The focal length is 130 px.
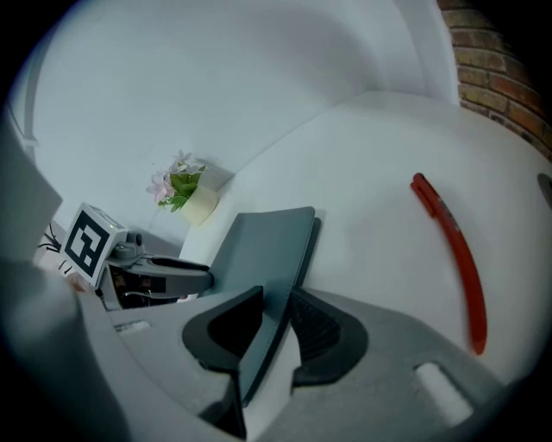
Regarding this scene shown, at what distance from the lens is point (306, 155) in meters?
0.229

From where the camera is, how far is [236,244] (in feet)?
0.530

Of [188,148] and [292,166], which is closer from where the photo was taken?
[292,166]

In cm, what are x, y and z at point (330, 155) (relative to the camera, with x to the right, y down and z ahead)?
(8.5, -10.2, 18.6)

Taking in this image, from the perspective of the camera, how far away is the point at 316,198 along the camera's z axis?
0.516 feet

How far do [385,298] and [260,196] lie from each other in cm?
23.2

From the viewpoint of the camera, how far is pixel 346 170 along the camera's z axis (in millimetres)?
152

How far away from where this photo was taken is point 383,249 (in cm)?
8.5

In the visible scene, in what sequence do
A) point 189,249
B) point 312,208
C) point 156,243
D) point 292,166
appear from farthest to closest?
point 156,243 > point 189,249 > point 292,166 > point 312,208

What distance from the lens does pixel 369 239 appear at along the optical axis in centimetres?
9.6

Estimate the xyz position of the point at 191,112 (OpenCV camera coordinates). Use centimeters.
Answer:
(-25.7, -32.5, 28.5)

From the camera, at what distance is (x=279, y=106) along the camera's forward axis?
315 mm

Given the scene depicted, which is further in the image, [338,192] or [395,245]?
[338,192]

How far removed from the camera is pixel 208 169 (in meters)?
0.425

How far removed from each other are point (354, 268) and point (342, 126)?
0.269 m

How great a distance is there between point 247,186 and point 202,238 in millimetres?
184

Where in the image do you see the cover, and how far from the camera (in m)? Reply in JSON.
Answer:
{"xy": [263, 247], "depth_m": 0.139}

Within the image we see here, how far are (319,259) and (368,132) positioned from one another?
0.215m
